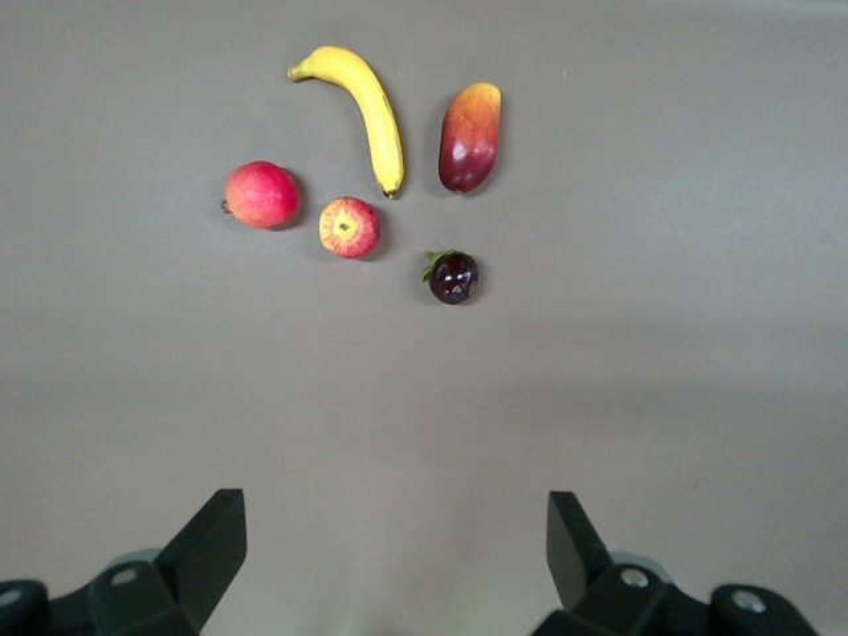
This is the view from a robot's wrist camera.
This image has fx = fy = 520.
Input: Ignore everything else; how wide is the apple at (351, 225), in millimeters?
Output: About 68 mm, judging by the image.
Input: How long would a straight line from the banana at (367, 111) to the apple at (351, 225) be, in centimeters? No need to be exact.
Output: About 13 cm, straight-line.
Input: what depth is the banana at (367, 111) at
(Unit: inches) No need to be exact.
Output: I'd say 23 in.
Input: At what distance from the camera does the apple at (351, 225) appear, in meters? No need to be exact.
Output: Around 0.57 m.
